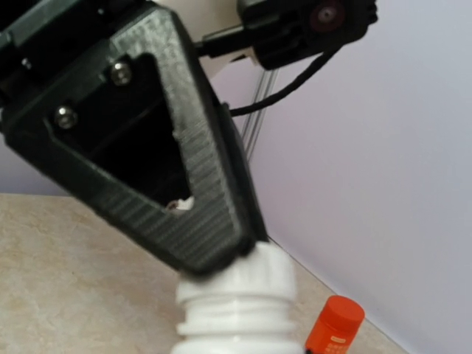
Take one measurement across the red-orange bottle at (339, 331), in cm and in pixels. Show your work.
Physical size ≈ 5.2 cm
Endpoints: (316, 320), (354, 339)
Size in the image = sqrt((354 - 316)^2 + (339 - 320)^2) = 42 px
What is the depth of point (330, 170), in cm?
77.5
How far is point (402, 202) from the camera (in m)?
0.64
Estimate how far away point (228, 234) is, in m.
0.08
